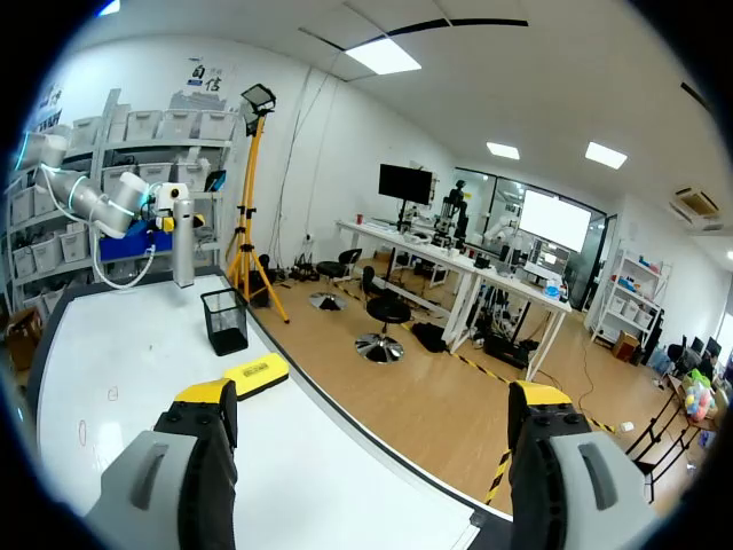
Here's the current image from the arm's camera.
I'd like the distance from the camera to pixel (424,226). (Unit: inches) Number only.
128.7
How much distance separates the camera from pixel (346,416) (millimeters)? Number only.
330
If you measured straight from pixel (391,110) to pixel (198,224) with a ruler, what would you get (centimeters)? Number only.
390.4
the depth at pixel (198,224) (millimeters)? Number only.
405
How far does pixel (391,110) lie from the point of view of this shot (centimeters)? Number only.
321.0
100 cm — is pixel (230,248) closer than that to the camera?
No.
